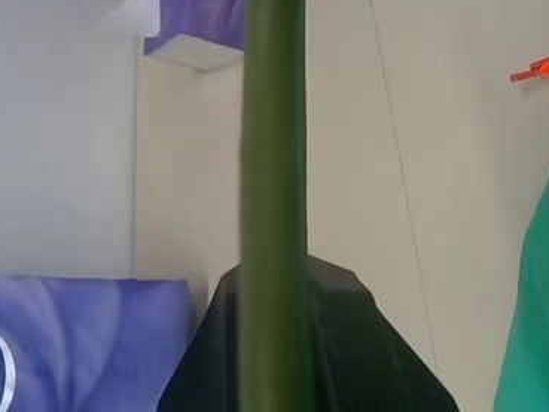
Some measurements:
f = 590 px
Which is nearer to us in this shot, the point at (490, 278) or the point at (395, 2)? The point at (490, 278)
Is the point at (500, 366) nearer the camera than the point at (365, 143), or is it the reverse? The point at (500, 366)
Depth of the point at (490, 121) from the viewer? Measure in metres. 0.247 m
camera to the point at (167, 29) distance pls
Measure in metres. 0.425 m
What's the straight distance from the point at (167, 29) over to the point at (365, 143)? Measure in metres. 0.193 m
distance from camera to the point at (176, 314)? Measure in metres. 0.404 m
